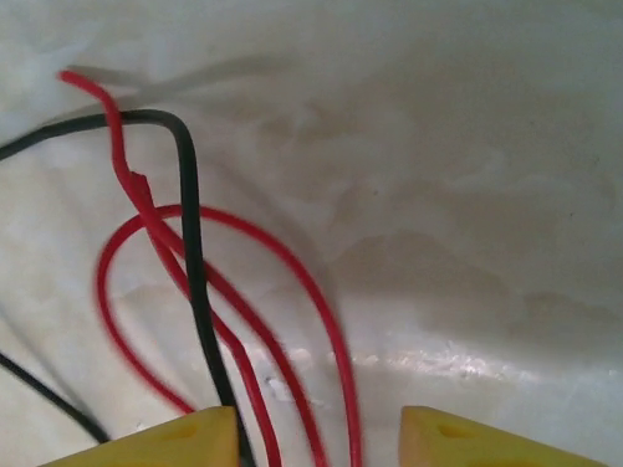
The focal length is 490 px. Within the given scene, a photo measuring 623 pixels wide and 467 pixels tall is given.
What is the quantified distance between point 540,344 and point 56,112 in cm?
13.2

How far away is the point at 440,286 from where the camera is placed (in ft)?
0.360

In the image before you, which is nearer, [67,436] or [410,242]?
[410,242]

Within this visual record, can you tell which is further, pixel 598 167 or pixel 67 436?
pixel 67 436

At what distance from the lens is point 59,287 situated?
0.144 m

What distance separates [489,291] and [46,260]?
122mm

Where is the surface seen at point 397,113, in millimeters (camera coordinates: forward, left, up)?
(103, -18, 25)

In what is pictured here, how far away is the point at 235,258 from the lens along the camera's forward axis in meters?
0.124

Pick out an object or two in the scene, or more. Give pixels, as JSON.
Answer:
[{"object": "black cable", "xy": [193, 267]}, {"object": "red cable", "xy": [327, 314]}]

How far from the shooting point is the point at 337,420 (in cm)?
12.7

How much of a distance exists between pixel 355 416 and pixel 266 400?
0.97 inches

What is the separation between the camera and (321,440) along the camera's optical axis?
5.13 inches

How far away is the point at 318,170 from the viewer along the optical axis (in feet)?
0.365

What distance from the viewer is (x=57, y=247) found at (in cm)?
14.1

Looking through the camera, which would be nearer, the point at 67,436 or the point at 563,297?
the point at 563,297

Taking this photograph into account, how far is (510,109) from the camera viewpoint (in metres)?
0.096

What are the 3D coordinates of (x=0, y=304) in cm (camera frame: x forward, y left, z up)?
(15.4, 9.8, -2.3)

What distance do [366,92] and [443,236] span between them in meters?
0.035
